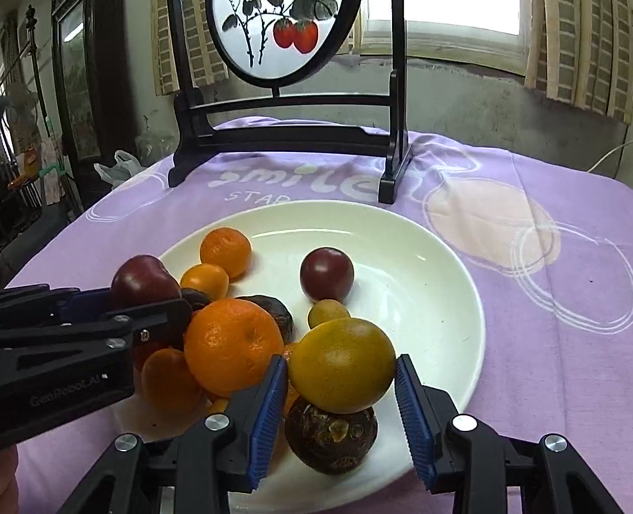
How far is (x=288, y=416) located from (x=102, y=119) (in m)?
1.568

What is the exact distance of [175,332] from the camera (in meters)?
0.142

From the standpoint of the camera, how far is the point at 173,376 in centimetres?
15.2

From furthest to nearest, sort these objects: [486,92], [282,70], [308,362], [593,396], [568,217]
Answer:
[486,92] → [282,70] → [568,217] → [593,396] → [308,362]

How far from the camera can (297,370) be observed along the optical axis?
111 mm

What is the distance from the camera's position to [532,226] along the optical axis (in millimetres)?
271

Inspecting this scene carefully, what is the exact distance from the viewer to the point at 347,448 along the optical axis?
11.9cm

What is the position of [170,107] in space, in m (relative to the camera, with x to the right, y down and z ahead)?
(-0.673, -0.692, 1.223)

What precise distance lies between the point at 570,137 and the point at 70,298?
1132 millimetres

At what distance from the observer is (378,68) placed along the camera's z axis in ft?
2.799

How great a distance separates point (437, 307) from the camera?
0.656 feet

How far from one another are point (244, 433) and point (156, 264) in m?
0.113

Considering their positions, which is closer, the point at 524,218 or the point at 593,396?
the point at 593,396

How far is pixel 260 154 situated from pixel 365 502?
473 mm

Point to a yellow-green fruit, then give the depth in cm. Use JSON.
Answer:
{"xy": [342, 365], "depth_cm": 10.3}

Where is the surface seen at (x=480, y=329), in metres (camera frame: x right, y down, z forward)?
(0.090, 0.039, 0.155)

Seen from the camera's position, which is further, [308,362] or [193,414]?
[193,414]

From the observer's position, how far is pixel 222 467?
2.38 inches
